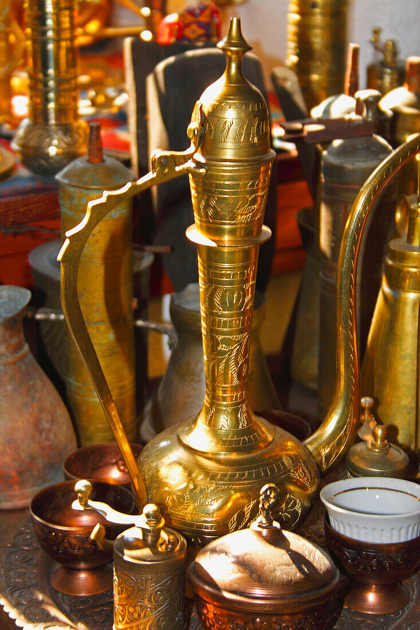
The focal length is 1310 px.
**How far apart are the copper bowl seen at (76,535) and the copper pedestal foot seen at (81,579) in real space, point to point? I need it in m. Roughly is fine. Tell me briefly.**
Roughly 0.05 meters.

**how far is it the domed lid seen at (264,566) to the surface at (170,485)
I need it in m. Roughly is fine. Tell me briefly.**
About 0.10 meters apart.

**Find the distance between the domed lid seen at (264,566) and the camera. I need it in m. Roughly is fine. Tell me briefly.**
About 0.75 meters.

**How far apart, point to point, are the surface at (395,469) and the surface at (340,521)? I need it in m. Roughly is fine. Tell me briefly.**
Best guess: 0.07 meters.

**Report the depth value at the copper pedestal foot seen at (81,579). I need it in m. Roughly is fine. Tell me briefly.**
Roughly 0.85 meters.

